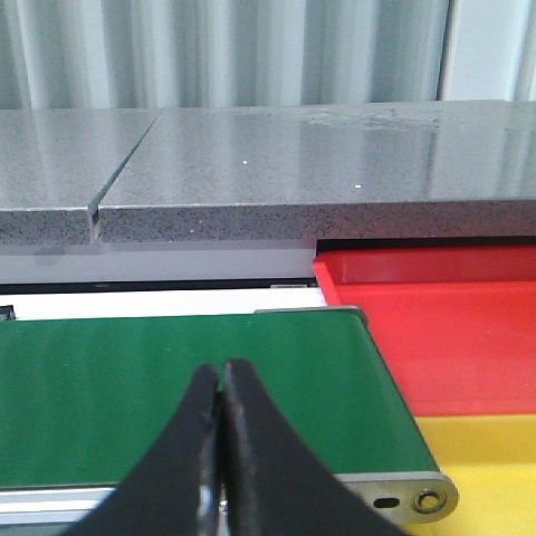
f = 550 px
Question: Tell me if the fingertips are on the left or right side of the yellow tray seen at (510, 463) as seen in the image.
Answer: left

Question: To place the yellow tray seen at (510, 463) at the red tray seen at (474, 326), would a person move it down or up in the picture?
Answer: up

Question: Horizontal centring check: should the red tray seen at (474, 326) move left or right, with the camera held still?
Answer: left

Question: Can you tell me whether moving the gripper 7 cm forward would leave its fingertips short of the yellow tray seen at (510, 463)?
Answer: yes

